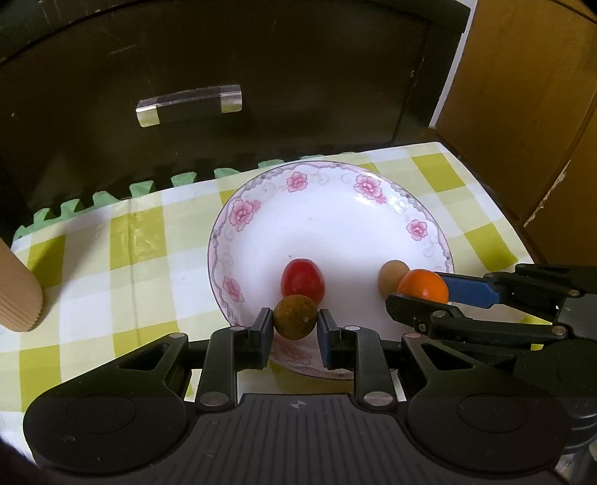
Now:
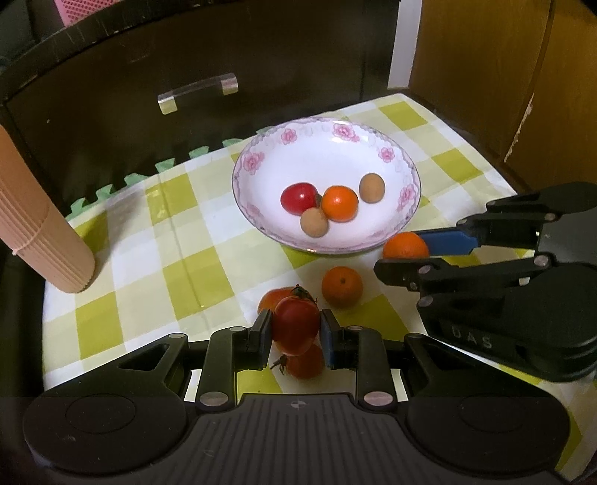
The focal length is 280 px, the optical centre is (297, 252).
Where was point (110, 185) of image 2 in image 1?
[77, 201]
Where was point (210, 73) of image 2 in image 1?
[209, 80]
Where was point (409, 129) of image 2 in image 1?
[444, 191]
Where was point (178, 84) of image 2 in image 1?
[167, 89]
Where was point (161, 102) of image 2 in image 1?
[140, 110]
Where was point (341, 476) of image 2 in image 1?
on the gripper
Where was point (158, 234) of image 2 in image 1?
[114, 285]
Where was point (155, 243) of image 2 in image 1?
[110, 296]
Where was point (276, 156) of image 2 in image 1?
[275, 208]
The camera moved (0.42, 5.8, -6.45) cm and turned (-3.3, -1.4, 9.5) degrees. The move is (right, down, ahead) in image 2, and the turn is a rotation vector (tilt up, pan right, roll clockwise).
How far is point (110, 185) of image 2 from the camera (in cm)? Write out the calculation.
In image 1: (77, 201)
Lens distortion: too large to triangulate
Estimated depth ≈ 29.9 cm
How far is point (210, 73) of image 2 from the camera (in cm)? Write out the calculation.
In image 1: (209, 80)
Lens distortion: too large to triangulate
Estimated depth ≈ 25.6 cm
